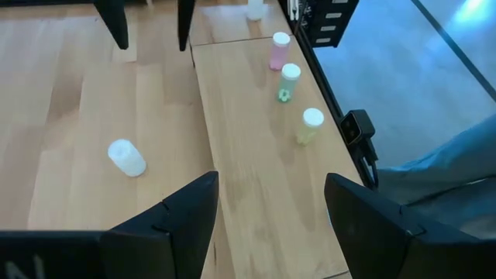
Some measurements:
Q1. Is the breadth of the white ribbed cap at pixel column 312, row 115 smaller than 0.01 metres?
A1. No

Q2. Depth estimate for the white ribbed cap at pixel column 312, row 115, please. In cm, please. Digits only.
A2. 32.3

